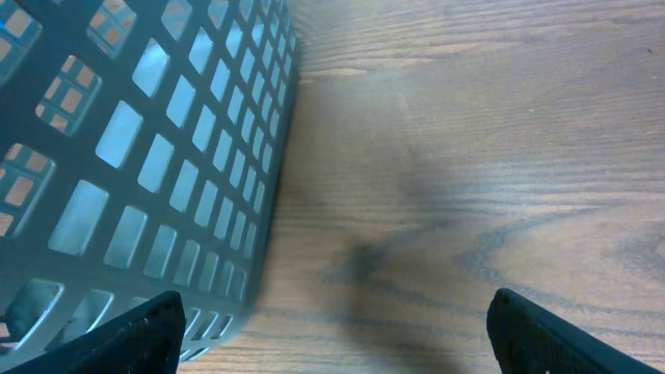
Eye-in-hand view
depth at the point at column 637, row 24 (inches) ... 12.4
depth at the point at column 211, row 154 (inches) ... 7.8
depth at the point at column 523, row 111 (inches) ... 11.9
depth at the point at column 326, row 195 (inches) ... 12.3
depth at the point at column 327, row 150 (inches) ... 13.2
